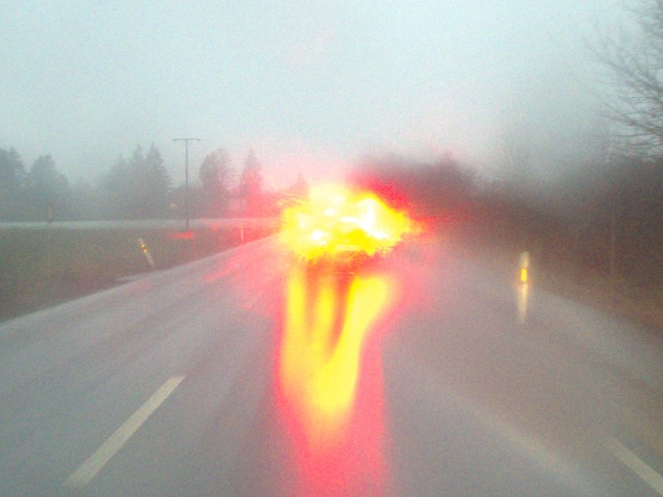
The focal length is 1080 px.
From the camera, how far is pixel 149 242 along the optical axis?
115ft

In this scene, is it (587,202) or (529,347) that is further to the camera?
(587,202)

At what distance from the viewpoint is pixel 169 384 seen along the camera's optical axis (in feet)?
32.2

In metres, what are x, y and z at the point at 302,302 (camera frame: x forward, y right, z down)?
(22.44, -0.61, 1.06)

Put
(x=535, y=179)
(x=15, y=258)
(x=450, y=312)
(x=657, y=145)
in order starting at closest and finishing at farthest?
(x=450, y=312), (x=15, y=258), (x=657, y=145), (x=535, y=179)

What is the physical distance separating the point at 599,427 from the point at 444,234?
94.3 ft

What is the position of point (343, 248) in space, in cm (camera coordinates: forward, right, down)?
(2249, 25, -1)

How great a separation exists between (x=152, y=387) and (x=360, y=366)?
515 inches

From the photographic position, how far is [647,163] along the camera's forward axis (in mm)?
28932

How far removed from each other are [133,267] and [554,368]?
24.4 m

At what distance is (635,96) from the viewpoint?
104 ft

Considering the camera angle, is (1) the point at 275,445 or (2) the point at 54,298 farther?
(2) the point at 54,298

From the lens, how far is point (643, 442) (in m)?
7.54

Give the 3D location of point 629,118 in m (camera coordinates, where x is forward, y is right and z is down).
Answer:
(30.85, 8.60, -3.56)

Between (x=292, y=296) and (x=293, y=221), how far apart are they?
4.89 feet

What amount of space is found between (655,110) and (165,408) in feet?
76.5

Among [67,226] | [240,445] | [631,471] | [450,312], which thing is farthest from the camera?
[67,226]

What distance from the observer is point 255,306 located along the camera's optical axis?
61.4ft

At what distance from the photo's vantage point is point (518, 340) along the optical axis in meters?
14.4

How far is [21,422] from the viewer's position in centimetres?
813

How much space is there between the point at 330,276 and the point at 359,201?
1.61 m

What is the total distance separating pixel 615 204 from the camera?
30.5m

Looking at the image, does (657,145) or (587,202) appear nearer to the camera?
(657,145)
